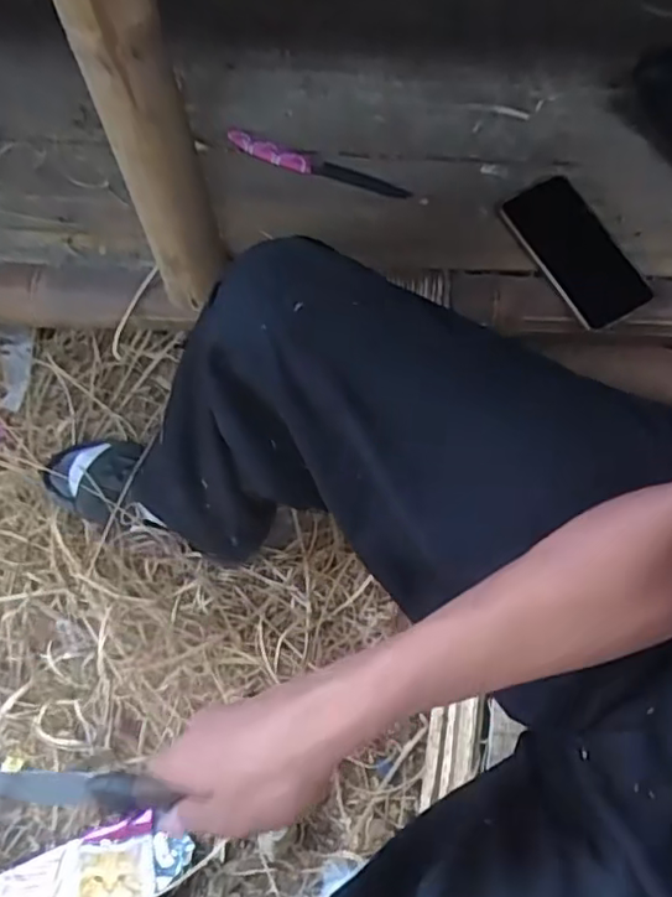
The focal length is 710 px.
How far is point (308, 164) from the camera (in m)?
0.720
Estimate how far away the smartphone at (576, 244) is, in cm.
70.9
